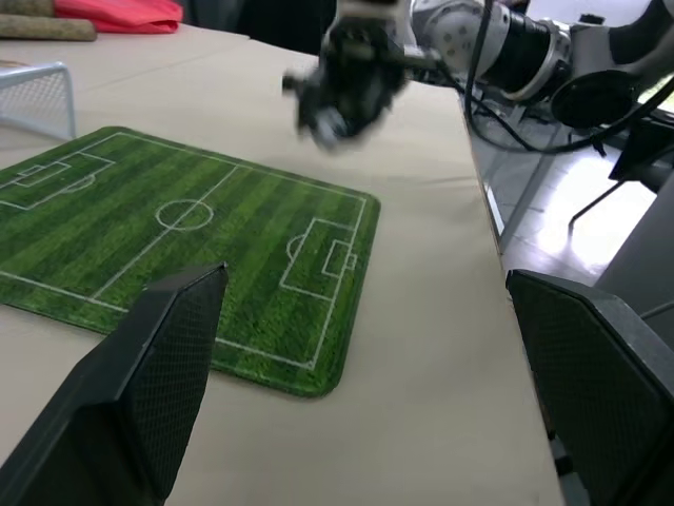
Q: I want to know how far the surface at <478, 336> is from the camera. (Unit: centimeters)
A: about 22 centimeters
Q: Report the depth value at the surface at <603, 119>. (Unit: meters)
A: about 0.33 meters
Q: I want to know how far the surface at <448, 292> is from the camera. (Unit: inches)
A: about 10 inches
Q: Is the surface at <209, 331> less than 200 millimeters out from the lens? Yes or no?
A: yes
